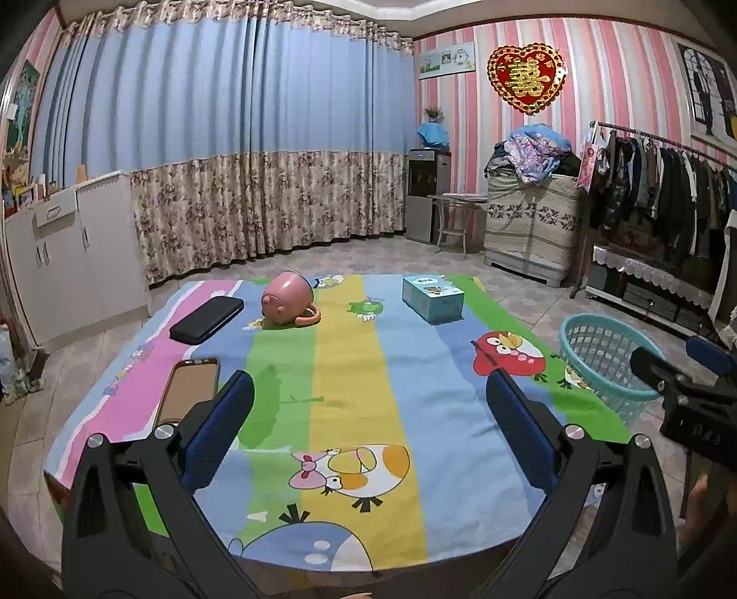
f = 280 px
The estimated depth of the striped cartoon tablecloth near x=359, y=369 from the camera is 35.7 cm.
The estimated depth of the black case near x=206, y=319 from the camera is 43.5 cm.
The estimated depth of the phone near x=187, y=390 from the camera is 28.8 cm.
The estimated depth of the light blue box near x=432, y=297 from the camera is 45.7 cm.
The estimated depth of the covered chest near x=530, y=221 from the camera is 188.1 cm.
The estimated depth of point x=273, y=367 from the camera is 35.2 cm.
